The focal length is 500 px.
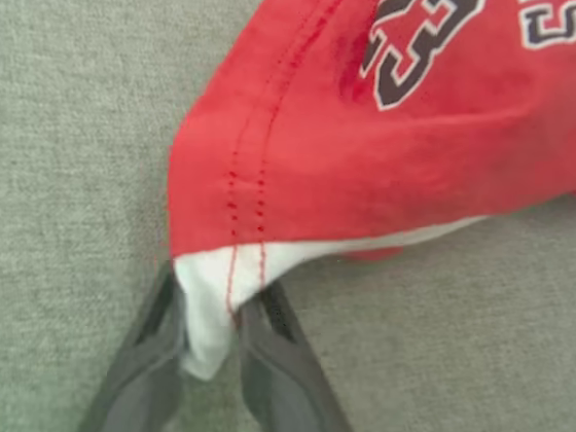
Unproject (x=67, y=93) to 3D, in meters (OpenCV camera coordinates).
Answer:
(-0.053, -0.030, 0.116)

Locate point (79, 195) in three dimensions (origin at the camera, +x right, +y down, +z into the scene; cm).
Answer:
(-4.5, -0.5, 10.2)

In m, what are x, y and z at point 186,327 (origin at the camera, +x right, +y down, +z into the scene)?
(-0.018, 0.020, 0.086)

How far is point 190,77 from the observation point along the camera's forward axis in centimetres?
13.8

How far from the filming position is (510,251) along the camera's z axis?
0.526ft

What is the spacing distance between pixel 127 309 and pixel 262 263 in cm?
2.8

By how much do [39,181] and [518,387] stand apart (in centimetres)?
12.7

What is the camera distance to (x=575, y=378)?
0.479 ft

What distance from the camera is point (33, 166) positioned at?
3.97 inches

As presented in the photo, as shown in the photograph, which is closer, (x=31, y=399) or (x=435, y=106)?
(x=31, y=399)

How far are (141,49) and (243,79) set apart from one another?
1.40 inches

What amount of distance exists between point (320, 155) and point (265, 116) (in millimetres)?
18

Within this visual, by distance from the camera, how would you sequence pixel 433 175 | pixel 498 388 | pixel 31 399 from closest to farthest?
1. pixel 31 399
2. pixel 433 175
3. pixel 498 388

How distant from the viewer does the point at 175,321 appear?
84 millimetres

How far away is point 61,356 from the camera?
84 mm

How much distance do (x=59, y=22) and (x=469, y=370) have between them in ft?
0.455

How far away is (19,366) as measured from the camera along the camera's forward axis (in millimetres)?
79

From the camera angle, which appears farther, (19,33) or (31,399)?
(19,33)

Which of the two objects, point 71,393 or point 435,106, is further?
point 435,106

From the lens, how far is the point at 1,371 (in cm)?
7.8

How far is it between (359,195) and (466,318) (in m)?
0.059

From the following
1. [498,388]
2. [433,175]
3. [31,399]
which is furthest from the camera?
[498,388]

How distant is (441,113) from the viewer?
4.47 inches
